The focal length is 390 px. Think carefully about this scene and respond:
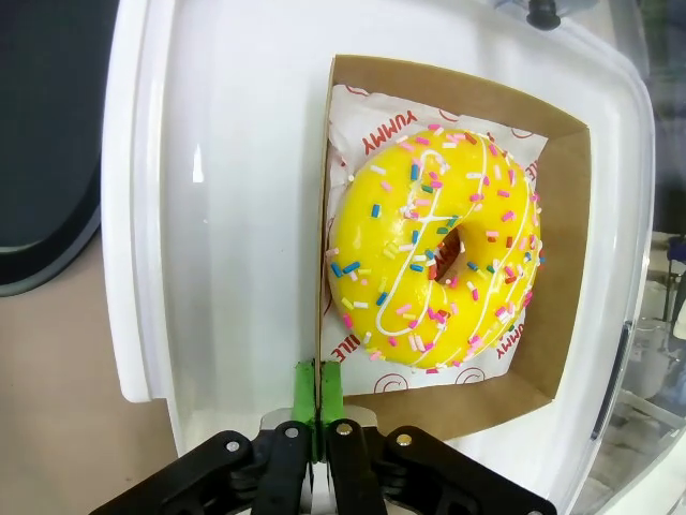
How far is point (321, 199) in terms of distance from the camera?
0.130 m

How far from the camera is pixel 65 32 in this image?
10.1cm

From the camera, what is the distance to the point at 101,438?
13.5cm

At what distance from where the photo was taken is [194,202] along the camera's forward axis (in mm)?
125

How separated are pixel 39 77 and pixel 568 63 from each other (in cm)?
26.2

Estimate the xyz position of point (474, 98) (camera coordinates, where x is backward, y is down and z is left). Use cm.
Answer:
(-13.9, -6.7, -5.2)

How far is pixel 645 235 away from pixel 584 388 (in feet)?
0.397

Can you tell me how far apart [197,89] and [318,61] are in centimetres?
4.6

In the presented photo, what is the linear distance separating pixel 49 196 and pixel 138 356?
69 millimetres

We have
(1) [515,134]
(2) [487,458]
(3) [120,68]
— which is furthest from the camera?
(2) [487,458]

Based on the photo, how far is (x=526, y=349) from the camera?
7.21 inches

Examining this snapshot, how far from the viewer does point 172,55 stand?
106mm

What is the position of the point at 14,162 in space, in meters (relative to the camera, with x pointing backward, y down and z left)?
(-0.104, -0.039, 0.124)

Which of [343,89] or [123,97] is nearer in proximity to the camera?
[123,97]

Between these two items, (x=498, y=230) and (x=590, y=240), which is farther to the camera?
(x=590, y=240)

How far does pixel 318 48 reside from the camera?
13.0 cm

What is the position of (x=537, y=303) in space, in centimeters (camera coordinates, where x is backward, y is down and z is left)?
(-17.8, 1.9, -9.8)

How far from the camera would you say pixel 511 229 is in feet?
0.435

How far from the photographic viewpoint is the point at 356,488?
76 millimetres

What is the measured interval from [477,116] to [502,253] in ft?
0.203

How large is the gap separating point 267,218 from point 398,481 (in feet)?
0.317

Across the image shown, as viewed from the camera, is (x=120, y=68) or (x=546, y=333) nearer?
(x=120, y=68)

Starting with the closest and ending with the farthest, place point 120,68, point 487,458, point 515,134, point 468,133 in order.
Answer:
point 120,68, point 468,133, point 515,134, point 487,458
